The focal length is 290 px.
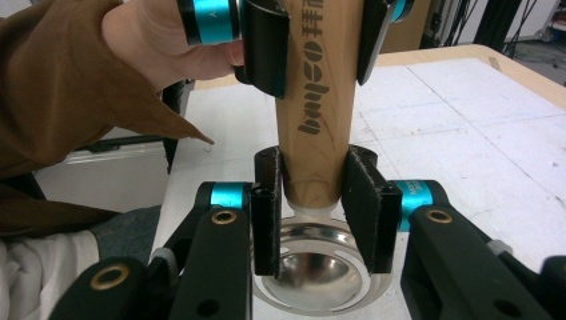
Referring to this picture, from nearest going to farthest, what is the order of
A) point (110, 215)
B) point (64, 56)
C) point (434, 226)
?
point (434, 226) < point (64, 56) < point (110, 215)

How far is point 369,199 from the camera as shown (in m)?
0.07

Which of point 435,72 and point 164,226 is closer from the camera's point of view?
point 164,226

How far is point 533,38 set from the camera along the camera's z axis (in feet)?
7.59

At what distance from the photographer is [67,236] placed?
0.37 metres

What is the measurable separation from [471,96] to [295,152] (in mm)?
441

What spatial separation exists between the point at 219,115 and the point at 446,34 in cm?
228.0

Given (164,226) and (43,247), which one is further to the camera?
(43,247)

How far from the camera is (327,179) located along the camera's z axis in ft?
0.29

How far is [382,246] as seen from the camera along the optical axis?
7.3 centimetres

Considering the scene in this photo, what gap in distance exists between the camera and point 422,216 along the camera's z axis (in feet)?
0.21

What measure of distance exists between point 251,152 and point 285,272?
0.26m

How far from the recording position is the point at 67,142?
24.5cm

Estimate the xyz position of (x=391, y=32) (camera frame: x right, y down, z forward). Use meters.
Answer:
(0.750, -0.874, 1.984)

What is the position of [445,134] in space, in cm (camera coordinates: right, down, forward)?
(20.0, -3.2, 35.6)

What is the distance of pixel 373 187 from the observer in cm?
7.1

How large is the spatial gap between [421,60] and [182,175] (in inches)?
19.49

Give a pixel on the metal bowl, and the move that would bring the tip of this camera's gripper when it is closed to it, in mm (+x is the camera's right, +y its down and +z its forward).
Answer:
[314, 271], offset (3, 34, -8)
